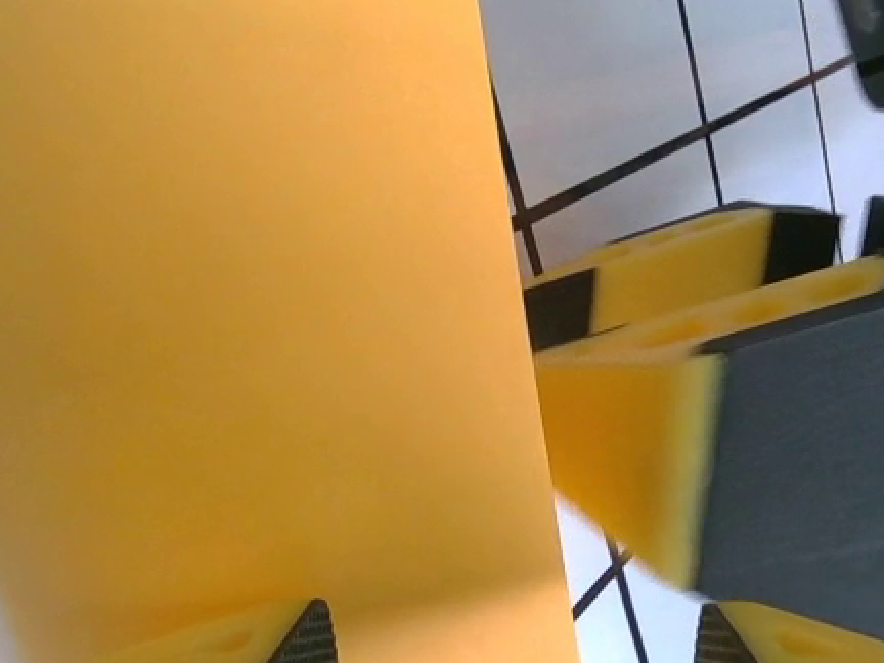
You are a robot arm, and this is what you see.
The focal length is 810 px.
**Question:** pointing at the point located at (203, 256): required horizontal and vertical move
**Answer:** Left by 1.3 in, then up by 1.7 in.

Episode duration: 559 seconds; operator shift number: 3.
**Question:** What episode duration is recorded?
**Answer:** The recorded episode duration is 559 seconds.

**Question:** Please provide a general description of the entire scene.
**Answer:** A large, plain yellow-orange surface fills the left side of the view, close to the camera. On the right are blurred yellow and black or dark grey parts, and two yellow gripper fingers with dark ridged pads appear along the bottom edge. White tiles with dark grout lines are visible in the background.

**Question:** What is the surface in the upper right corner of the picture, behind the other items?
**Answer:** White tiles with dark grout lines

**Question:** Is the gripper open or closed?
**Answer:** Open

